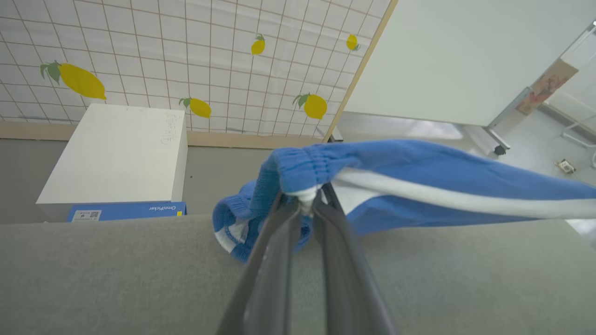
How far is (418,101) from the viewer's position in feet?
3.38

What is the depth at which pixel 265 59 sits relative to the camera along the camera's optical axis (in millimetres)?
560

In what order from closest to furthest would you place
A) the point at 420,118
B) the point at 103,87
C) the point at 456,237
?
1. the point at 456,237
2. the point at 103,87
3. the point at 420,118

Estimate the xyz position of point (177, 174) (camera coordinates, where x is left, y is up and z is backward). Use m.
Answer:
(0.271, -0.037, -0.517)

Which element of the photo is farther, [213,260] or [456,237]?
[456,237]

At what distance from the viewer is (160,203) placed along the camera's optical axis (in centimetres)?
43.9

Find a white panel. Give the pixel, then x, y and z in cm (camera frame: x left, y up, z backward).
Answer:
(465, 56), at (-68.6, 41.3, -88.8)

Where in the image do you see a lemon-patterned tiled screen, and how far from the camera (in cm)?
[209, 61], 53.3 cm

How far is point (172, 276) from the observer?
0.18 metres

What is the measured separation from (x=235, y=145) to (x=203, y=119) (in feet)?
0.46

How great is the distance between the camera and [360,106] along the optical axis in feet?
3.20

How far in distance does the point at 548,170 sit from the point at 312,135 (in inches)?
69.09

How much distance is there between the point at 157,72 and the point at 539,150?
7.889 ft

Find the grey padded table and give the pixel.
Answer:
(140, 279)

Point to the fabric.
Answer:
(237,228)

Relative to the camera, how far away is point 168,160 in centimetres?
50.5

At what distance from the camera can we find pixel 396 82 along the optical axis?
3.011ft

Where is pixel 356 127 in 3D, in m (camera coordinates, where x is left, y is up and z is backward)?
(-0.287, 0.149, -1.074)

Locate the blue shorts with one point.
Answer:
[419, 172]

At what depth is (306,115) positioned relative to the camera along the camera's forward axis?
0.72 m

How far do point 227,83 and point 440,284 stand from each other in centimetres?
58.5

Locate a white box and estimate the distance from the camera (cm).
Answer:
[117, 153], 48.3 cm

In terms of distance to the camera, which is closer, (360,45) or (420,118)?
(360,45)
